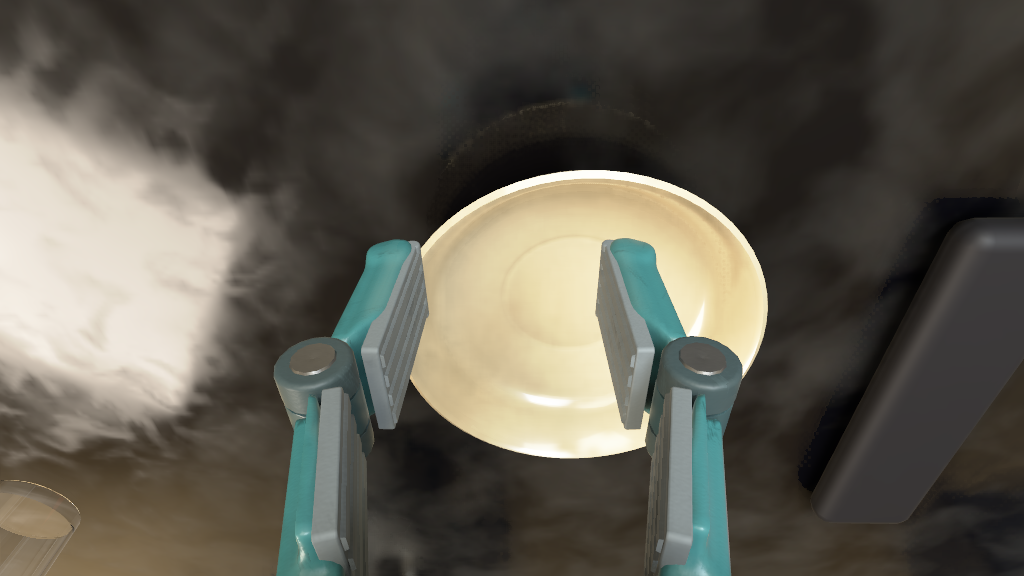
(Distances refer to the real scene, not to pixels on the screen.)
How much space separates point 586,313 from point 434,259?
0.234 ft

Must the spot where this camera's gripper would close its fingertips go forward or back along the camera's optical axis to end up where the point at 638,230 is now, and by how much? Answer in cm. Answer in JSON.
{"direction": "forward", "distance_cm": 5.5}

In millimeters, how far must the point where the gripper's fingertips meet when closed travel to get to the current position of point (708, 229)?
77

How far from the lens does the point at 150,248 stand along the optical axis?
0.692ft

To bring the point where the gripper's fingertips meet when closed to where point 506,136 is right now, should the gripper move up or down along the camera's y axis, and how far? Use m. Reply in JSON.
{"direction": "up", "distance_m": 0.057}

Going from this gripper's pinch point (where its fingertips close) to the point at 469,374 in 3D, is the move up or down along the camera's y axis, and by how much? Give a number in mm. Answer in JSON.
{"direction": "down", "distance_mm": 32}

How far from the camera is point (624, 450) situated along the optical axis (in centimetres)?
22.2

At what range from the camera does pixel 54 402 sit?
0.263 metres

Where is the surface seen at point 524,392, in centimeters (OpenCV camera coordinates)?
(0.5, 4.6, 23.3)

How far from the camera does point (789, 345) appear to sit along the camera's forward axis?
0.235m

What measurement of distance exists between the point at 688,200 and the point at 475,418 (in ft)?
0.399

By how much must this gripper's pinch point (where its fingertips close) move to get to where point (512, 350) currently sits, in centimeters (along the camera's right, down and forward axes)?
(0.1, 2.2, 8.9)

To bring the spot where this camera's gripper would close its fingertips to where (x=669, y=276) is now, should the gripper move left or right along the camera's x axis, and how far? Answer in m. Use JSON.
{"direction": "right", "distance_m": 0.060}

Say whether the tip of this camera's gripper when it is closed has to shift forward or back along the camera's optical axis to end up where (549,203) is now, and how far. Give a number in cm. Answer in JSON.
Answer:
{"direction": "forward", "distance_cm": 4.7}

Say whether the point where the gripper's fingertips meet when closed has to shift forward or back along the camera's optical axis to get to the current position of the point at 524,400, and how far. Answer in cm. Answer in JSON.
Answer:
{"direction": "forward", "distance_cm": 9.7}

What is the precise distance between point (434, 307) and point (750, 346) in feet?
0.381

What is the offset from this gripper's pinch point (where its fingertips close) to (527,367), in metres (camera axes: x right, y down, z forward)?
(0.007, 0.030, 0.094)

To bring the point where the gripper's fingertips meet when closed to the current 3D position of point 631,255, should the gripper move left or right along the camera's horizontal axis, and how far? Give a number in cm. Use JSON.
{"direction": "right", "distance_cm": 3.0}

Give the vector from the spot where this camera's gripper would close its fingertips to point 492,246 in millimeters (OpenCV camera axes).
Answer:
(-7, -20, 59)

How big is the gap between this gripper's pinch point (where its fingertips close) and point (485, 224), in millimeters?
58
